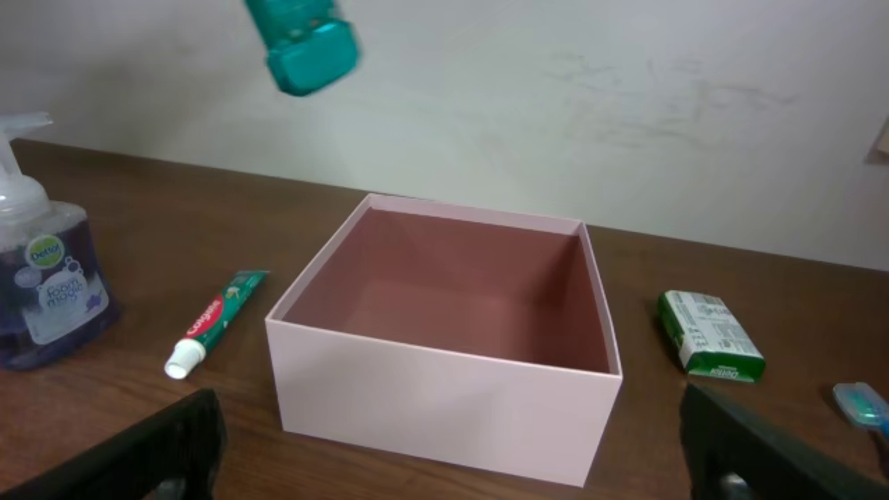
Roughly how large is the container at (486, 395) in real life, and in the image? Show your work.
Actual size ≈ 19.2 cm
Edges: (279, 300), (618, 360)
Size in the image = √((618 − 279)² + (360 − 300)²) = 344 px
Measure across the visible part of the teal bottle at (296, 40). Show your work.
Actual size ≈ 5.6 cm
Edges: (268, 50), (347, 23)
Size in the image = √((347 − 268)² + (50 − 23)²) = 83 px
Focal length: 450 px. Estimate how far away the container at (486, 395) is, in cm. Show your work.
Depth = focal length × actual size ÷ size in the image = 450 × 19.2 ÷ 344 = 25.1 cm
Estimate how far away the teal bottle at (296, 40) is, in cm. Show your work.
Depth = focal length × actual size ÷ size in the image = 450 × 5.6 ÷ 83 = 30.4 cm
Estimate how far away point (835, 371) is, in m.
0.378
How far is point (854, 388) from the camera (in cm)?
34.0
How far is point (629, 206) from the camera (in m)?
0.588
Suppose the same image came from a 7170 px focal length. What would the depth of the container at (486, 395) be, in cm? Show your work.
Depth = focal length × actual size ÷ size in the image = 7170 × 19.2 ÷ 344 = 400.2 cm
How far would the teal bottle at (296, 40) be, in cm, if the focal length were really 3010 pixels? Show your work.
Depth = focal length × actual size ÷ size in the image = 3010 × 5.6 ÷ 83 = 203.1 cm
